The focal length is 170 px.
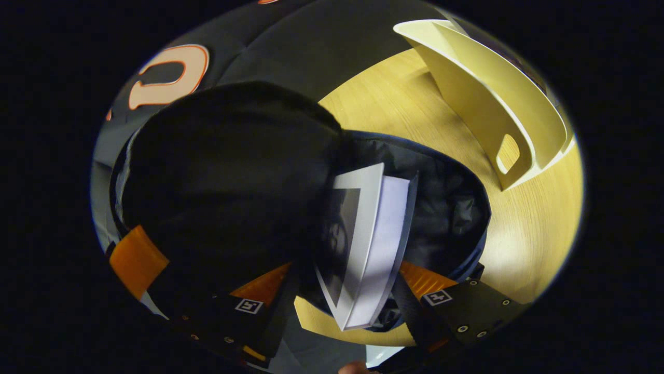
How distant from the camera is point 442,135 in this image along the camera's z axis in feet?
0.690

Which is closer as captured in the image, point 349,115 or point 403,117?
point 403,117

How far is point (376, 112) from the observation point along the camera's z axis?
1.015 ft

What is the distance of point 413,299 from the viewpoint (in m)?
0.062

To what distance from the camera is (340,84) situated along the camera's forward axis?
41.3cm

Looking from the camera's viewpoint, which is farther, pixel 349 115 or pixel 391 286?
pixel 349 115

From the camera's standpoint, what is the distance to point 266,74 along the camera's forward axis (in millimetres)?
308

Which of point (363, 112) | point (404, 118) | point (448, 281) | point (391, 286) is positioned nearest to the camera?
point (448, 281)

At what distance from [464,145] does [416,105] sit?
12.8cm

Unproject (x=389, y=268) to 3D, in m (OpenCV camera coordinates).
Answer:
(0.039, 0.060, 0.099)

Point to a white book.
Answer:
(370,243)

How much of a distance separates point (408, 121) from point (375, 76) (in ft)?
0.669

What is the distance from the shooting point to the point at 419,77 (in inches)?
9.30

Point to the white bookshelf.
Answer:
(498, 104)

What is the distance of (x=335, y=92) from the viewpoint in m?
0.417

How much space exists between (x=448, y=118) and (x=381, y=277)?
27.9cm

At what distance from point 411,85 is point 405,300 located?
15.29 inches

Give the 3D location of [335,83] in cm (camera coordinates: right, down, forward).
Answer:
(1.0, -36.8, 40.8)

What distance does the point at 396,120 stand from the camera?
0.276 metres
